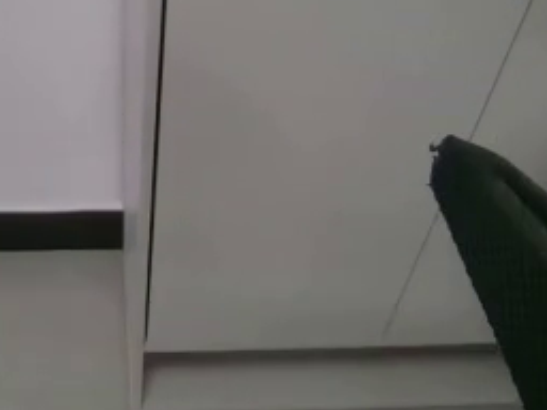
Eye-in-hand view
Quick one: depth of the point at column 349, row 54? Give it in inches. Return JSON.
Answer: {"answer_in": 16.8}
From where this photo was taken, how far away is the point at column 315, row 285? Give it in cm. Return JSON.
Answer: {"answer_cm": 57.9}
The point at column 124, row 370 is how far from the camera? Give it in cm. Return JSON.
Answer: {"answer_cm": 70.7}
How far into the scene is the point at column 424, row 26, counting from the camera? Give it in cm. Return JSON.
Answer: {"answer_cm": 42.5}
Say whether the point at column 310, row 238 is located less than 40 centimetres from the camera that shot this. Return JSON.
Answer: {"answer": false}
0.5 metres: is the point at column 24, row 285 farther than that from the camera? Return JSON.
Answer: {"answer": true}
